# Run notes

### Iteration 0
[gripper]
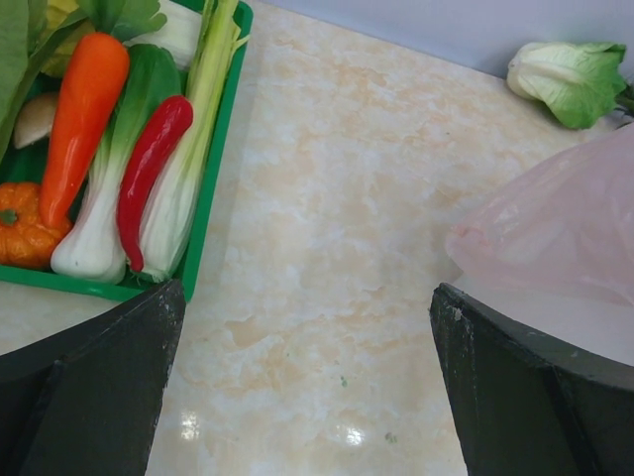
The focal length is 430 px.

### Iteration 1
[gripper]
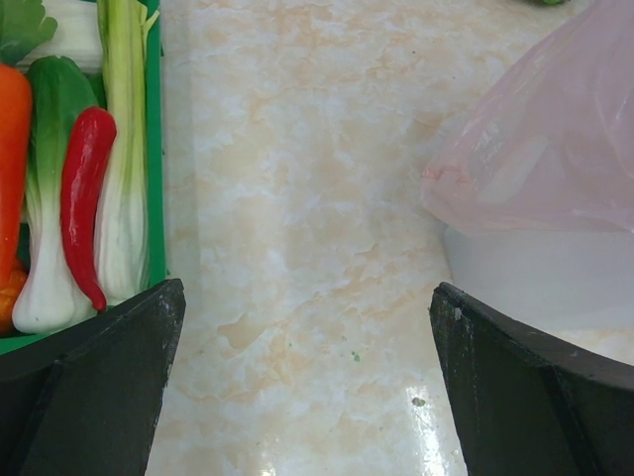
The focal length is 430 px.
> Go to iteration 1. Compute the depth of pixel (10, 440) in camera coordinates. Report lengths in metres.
Roughly 0.062 m.
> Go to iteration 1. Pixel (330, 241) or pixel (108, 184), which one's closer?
Looks like pixel (108, 184).
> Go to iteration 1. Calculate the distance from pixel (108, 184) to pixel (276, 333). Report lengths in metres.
Around 0.192 m, point to point.
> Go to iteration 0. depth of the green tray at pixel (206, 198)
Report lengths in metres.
Roughly 0.386 m.
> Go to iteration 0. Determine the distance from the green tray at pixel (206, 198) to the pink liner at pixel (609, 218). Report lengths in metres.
It comes to 0.306 m.
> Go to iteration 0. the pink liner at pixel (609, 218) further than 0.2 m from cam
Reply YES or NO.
YES
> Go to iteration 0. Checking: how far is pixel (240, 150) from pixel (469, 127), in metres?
0.340 m
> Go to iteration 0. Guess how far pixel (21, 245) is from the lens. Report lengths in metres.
Looks like 0.323 m.
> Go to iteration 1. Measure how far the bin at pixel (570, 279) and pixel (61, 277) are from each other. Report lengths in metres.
I get 0.369 m.
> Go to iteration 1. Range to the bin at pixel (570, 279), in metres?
Depth: 0.295 m.
